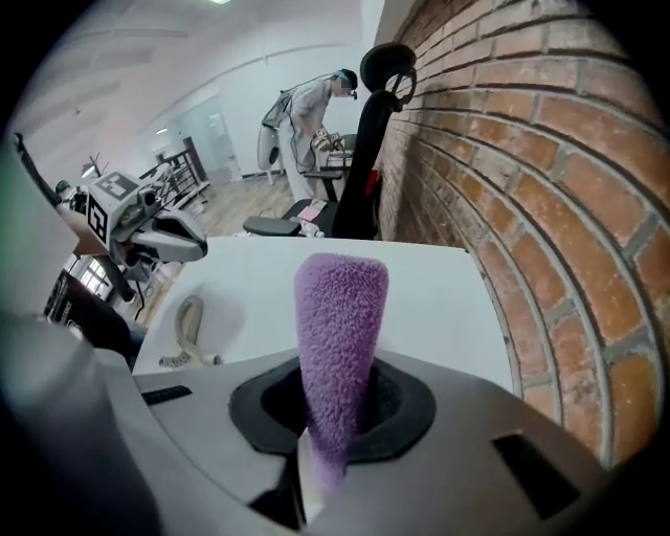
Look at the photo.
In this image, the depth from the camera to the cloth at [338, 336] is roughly 6.1 cm.
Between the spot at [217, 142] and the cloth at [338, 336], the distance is 437.0 cm.
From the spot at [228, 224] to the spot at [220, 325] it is 213.8 cm.
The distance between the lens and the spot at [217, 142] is 235.7 cm.
